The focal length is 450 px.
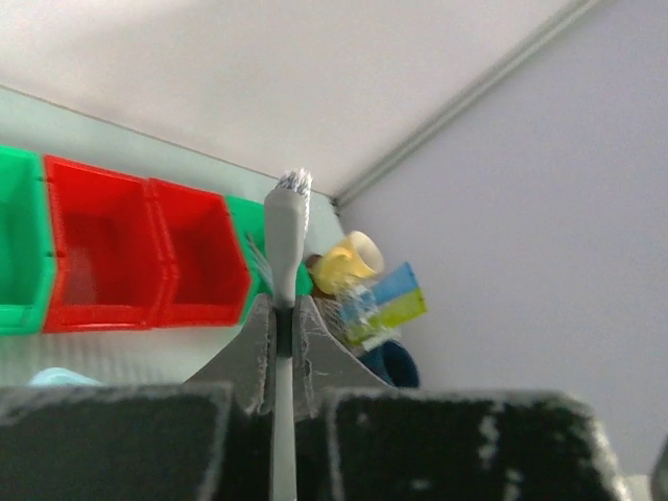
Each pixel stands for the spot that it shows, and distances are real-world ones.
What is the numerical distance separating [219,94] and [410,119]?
422 mm

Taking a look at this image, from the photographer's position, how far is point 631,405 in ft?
2.40

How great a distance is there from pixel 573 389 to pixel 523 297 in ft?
0.56

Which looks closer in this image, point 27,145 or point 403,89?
point 27,145

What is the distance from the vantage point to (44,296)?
0.39 meters

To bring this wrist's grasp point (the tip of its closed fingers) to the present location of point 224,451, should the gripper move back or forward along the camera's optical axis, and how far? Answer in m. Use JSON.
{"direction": "back", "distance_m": 0.111}

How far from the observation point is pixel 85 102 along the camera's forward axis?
0.62 m

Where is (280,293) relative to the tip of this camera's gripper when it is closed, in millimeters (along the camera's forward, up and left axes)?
(-30, 8, -1)

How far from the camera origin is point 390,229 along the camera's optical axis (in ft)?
3.38

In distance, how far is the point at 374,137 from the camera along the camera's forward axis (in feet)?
3.15

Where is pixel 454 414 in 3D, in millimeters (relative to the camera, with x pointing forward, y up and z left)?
(34, -12, -9)

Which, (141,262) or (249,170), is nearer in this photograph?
(141,262)

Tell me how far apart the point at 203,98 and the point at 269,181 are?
251 millimetres

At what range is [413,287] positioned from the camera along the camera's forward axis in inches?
27.59

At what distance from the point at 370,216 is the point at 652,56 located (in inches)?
22.72

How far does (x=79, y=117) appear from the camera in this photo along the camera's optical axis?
0.62 meters

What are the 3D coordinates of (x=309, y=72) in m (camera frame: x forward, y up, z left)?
(0.742, 0.295, 0.042)

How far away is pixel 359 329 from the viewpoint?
0.70 meters

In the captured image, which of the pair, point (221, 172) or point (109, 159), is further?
point (221, 172)

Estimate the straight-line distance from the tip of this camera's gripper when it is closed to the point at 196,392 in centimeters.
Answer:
11.5

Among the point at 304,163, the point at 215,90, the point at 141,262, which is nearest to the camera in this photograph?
the point at 141,262

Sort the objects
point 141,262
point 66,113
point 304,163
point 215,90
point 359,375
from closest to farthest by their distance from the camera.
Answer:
point 359,375 → point 141,262 → point 66,113 → point 215,90 → point 304,163

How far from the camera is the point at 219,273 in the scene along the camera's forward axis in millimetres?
607

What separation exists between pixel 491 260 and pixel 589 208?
0.18 m

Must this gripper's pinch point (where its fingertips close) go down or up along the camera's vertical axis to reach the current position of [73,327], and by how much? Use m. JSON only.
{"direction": "down", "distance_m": 0.056}

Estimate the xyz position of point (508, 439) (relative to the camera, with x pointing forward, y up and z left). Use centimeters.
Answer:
(3.3, -1.4, -1.2)

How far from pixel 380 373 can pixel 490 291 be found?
0.34 metres
